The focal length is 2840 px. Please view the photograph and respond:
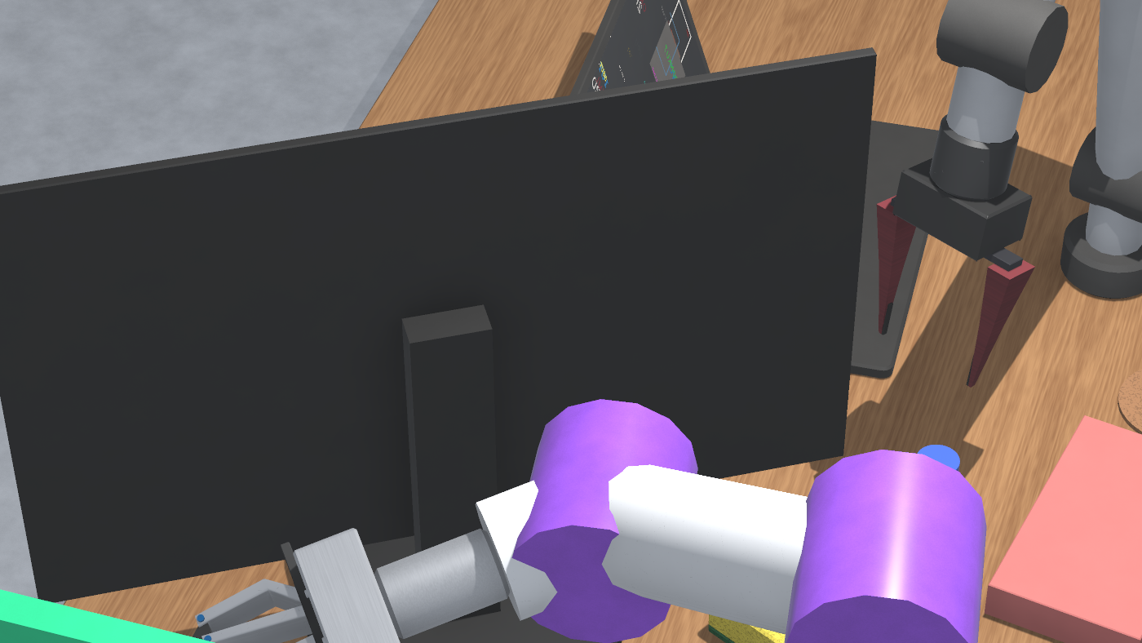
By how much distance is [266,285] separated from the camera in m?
1.814

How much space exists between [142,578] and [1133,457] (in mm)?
736

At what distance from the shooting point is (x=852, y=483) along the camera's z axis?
1.549 meters

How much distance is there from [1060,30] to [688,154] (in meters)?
0.264

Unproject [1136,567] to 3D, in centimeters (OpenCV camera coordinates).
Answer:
(40.5, 17.6, 203.2)

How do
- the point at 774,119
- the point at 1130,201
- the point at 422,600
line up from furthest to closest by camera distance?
the point at 1130,201
the point at 774,119
the point at 422,600

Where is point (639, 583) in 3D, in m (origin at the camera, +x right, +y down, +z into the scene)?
(0.040, 0.154, 1.677)

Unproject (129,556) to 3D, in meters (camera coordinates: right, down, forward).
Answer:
(-0.302, 0.161, 1.940)

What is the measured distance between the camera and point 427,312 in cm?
186.4

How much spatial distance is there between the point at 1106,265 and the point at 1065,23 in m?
0.441

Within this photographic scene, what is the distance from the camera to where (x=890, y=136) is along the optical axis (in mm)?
2439

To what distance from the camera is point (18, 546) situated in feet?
10.093

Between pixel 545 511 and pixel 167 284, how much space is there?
0.291 metres

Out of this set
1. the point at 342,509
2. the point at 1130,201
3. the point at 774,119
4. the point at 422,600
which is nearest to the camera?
the point at 422,600

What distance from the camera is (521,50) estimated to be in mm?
2555

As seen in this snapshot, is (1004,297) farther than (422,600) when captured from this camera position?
Yes

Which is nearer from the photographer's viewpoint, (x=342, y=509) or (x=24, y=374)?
(x=24, y=374)

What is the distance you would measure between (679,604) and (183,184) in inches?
15.73

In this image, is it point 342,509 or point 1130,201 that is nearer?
point 342,509

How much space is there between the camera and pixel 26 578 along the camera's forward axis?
304.1 centimetres

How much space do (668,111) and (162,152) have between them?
1.881 m

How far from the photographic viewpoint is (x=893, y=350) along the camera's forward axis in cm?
223.4

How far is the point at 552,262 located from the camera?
186.3 cm
